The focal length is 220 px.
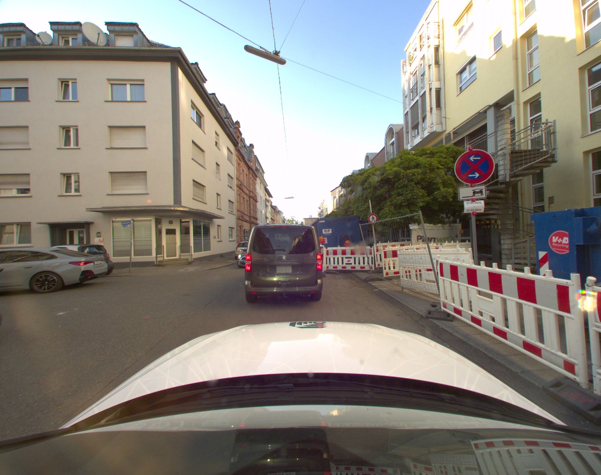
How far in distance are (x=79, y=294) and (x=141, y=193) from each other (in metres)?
8.38

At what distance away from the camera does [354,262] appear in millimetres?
11427

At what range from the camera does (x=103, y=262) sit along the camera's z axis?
329 inches

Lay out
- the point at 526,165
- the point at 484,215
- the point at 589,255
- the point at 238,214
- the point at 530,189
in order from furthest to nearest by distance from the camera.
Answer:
the point at 238,214
the point at 530,189
the point at 484,215
the point at 526,165
the point at 589,255

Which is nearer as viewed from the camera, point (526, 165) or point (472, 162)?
point (472, 162)

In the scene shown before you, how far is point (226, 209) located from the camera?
22.3 metres

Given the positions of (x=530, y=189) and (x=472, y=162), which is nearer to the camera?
(x=472, y=162)

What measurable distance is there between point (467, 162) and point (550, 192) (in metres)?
8.15

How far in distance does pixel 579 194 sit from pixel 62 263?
57.6 feet

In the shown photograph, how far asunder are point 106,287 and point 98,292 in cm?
103

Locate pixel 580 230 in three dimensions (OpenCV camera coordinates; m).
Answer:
(3.61, -0.08, 2.94)

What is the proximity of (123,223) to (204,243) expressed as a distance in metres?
5.02

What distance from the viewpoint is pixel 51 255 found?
23.9 ft

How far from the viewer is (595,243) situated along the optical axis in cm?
290

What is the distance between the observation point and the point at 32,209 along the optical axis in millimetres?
13054

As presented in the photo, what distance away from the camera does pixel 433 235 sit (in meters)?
9.63

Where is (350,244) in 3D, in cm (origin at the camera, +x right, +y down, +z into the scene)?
(231, 40, 1147)

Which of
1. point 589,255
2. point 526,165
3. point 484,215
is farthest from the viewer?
point 484,215

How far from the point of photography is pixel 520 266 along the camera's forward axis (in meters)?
2.51

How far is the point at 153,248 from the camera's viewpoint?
13.4m

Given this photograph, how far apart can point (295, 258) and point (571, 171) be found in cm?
1043

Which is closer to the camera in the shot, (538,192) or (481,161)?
(481,161)

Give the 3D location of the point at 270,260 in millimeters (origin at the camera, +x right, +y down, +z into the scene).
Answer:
(-771, 542, 5065)
